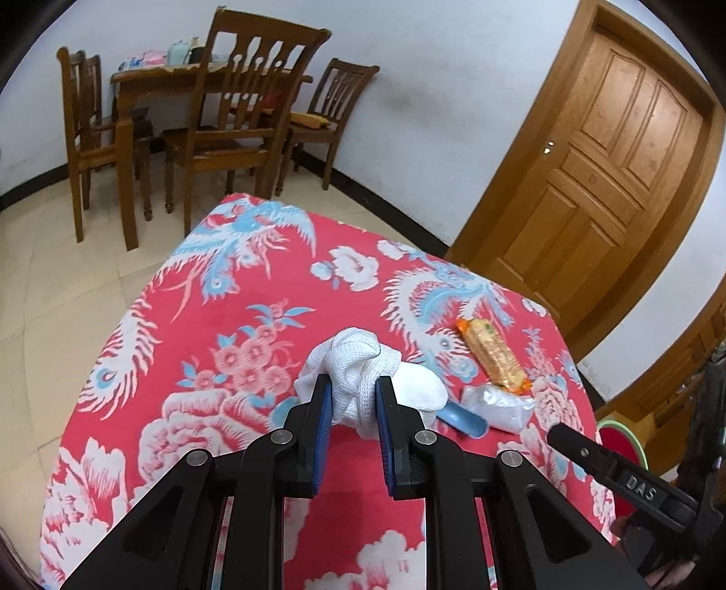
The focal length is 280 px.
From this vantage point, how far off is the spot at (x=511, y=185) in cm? Around 120.4 cm.
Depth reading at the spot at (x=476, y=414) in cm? It's roughly 20.1 cm from the lens.
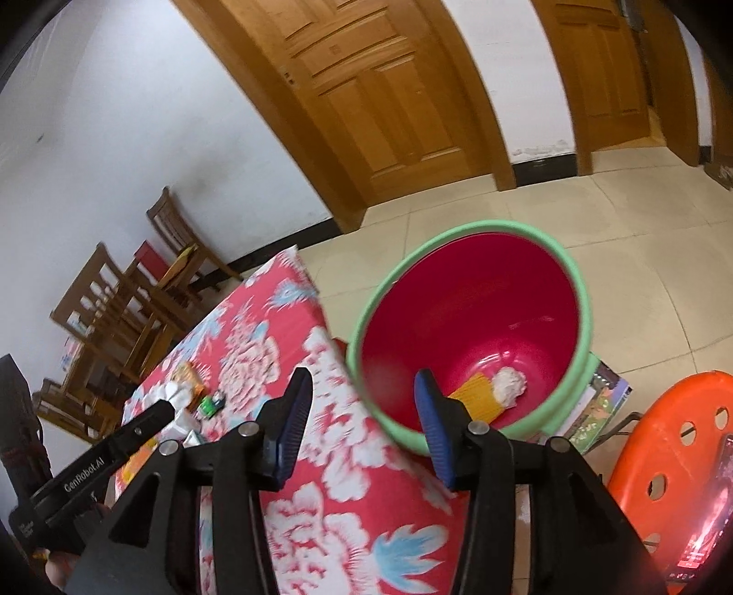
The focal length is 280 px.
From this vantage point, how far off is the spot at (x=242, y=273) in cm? Around 203.5 cm.
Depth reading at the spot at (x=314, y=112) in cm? It's roughly 123.2 cm from the lens.
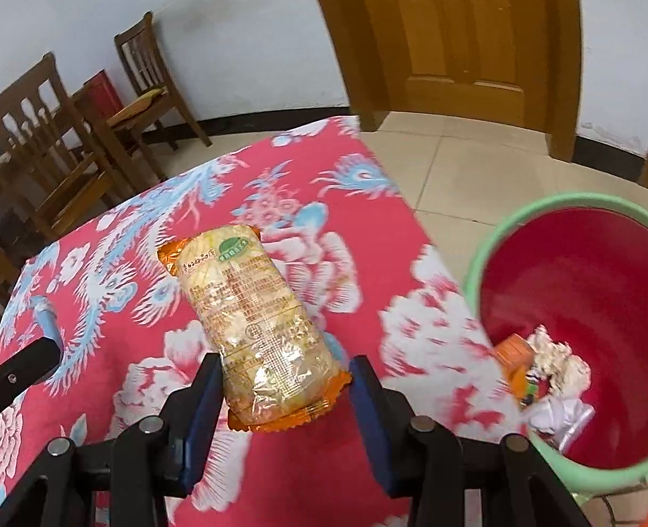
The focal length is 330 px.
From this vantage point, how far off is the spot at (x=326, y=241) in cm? Around 24.3 cm.
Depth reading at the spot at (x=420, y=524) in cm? It's roughly 4.5 cm from the lens.
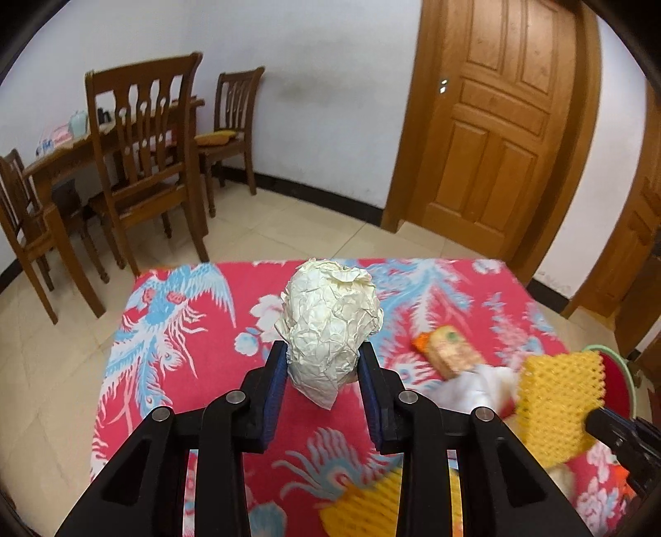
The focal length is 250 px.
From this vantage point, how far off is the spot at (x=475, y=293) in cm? Around 31.0 cm.
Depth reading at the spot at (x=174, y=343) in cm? It's roughly 20.9 cm from the lens.
